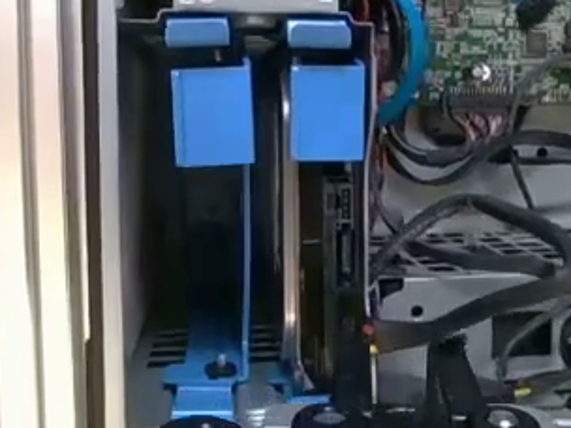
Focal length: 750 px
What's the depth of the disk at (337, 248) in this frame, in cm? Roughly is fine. ~21 centimeters
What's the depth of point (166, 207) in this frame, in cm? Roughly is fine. ~33 centimeters
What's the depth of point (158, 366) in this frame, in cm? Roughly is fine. ~25 centimeters
